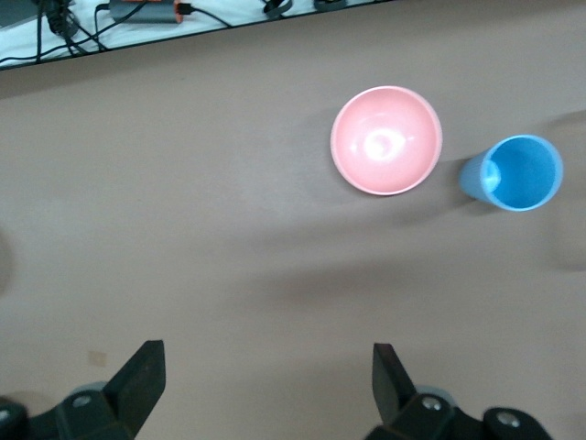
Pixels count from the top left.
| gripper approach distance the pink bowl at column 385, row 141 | 34 cm |
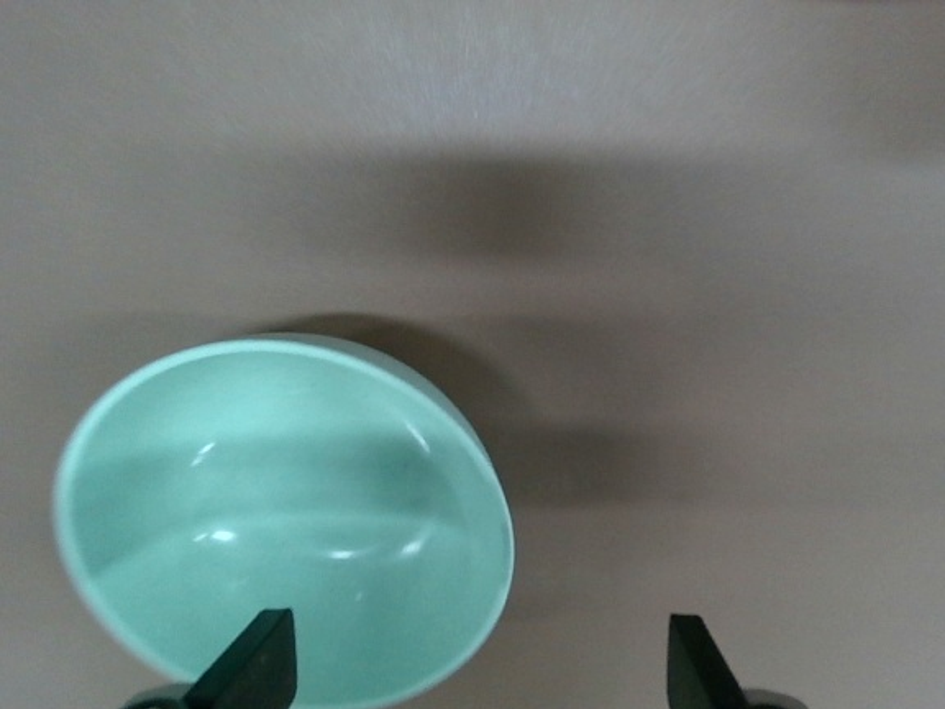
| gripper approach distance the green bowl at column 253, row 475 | 7 cm |
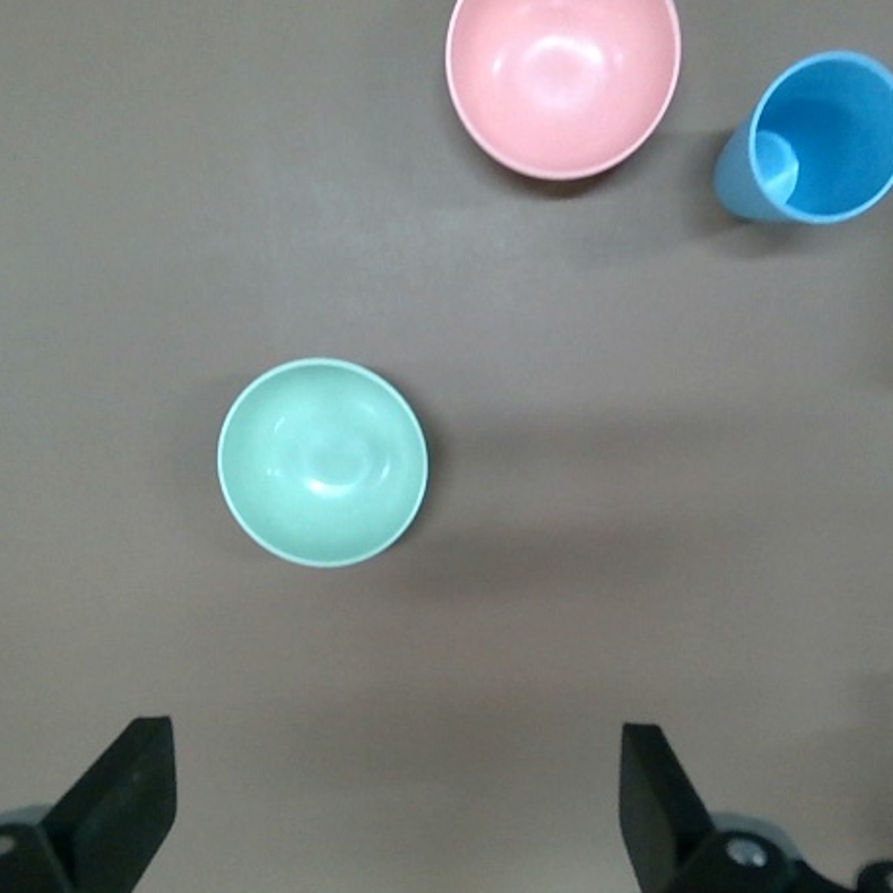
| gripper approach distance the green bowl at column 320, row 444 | 38 cm |
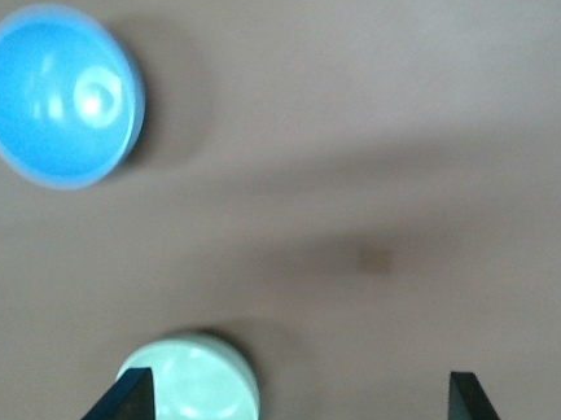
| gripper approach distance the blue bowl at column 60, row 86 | 28 cm |
